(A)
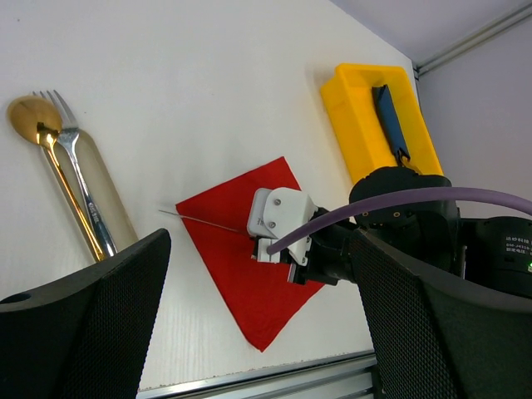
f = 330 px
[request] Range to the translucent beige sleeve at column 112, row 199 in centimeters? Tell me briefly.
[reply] It's about 33 centimetres away.
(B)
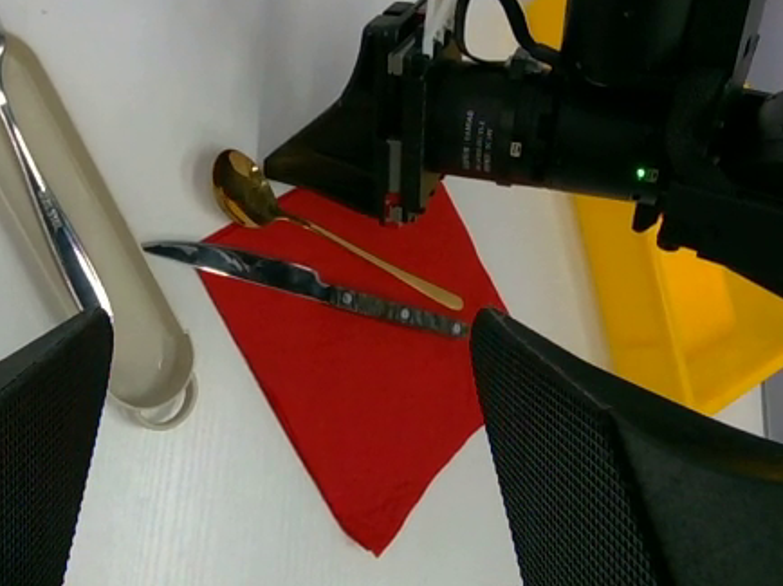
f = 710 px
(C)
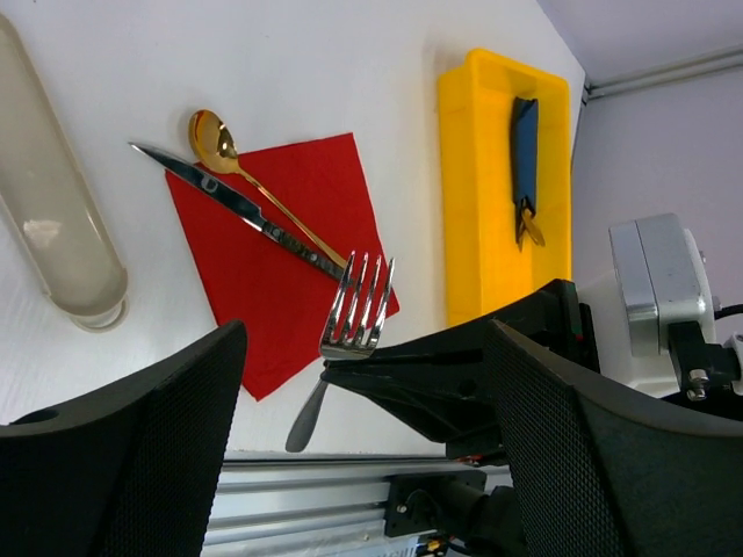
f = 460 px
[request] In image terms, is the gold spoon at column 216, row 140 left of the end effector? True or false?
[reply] True.
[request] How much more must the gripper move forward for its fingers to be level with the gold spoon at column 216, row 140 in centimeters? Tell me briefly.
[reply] The gold spoon at column 216, row 140: 22 centimetres.
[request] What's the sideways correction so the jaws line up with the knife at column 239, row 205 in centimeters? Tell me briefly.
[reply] About 11 centimetres to the left, I think.
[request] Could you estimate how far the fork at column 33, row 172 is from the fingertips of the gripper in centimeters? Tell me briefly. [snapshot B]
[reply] I estimate 23 centimetres.
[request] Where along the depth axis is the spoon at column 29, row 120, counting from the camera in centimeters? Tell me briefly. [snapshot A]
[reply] Maybe 30 centimetres.
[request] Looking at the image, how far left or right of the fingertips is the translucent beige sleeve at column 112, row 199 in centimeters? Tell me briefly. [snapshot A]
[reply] About 15 centimetres to the left, I think.
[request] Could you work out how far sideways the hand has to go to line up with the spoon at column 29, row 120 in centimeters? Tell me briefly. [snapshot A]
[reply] Just about 21 centimetres to the left.
